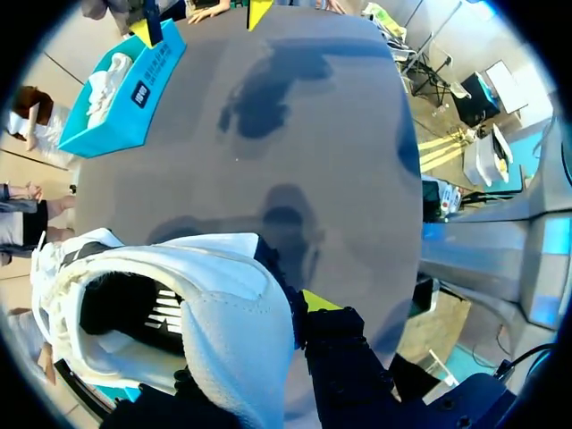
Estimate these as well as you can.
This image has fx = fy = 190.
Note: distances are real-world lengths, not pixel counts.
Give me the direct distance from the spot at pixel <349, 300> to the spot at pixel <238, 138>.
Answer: About 381 mm.
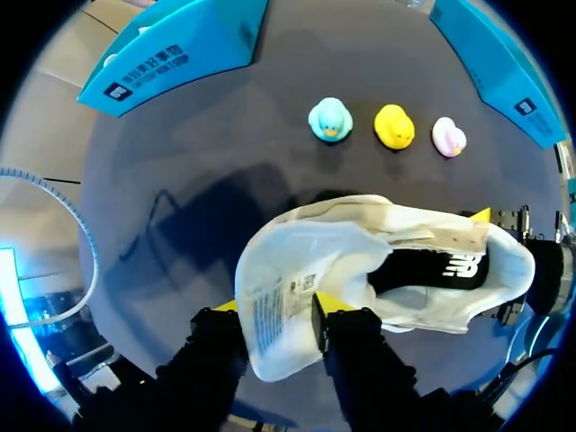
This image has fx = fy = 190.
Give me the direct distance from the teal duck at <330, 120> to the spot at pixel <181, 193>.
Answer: About 203 mm.
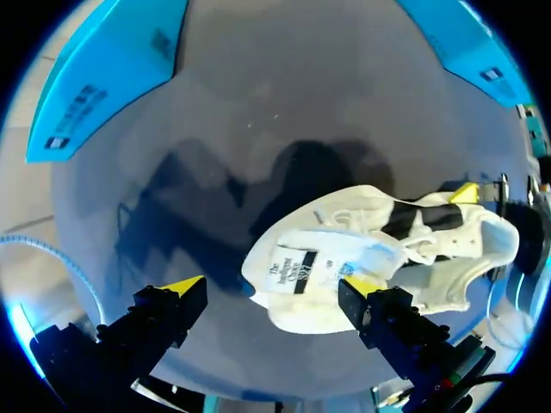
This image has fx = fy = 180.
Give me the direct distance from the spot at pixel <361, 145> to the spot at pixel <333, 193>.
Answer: About 58 mm.
